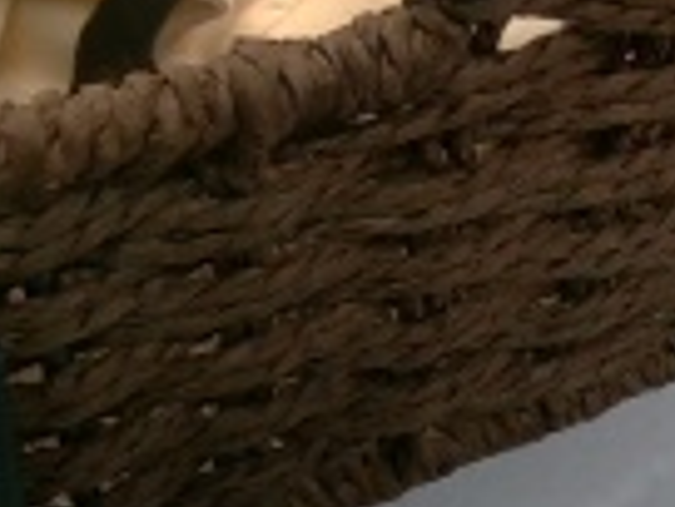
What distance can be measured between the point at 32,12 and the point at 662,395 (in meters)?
0.125

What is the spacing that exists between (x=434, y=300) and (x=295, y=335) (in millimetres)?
19

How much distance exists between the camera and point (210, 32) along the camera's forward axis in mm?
206

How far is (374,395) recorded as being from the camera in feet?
0.445

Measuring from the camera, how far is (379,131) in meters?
0.111

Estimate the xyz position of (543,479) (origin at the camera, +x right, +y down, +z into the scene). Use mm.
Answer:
(31, 34, 158)

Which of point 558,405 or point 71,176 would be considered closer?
point 71,176

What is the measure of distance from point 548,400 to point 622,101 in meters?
0.049

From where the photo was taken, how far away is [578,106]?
12.1 centimetres

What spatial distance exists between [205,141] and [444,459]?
0.227 ft

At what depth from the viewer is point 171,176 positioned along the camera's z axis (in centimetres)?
10.5

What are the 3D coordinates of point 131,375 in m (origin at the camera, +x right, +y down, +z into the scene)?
(-0.022, 0.013, 0.116)

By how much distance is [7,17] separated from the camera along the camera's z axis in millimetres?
194

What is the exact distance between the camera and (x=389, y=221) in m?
0.118

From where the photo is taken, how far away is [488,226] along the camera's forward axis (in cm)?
12.6

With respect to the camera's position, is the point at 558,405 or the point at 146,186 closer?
the point at 146,186

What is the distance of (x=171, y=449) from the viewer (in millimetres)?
126

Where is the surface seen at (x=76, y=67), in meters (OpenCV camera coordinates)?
(-0.046, -0.033, 0.203)

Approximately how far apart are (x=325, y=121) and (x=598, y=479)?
0.079 meters

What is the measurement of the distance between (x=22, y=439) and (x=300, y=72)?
4.9 centimetres
